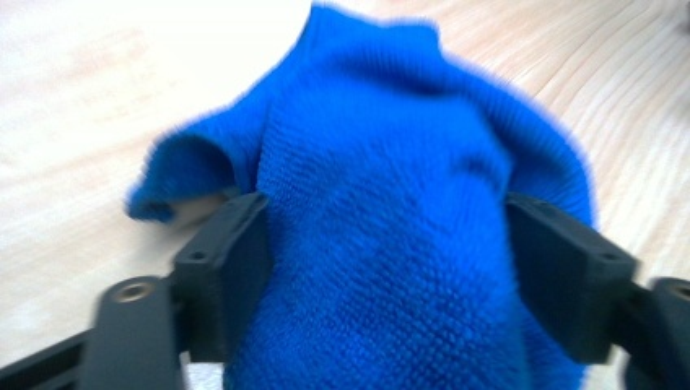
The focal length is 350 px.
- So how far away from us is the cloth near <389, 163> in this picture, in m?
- 0.076 meters.
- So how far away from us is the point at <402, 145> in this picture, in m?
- 0.086 meters.
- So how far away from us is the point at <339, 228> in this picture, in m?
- 0.077 meters.
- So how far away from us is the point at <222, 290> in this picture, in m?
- 0.062 meters.
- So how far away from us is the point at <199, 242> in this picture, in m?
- 0.068 meters.
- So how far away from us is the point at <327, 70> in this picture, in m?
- 0.096 meters.
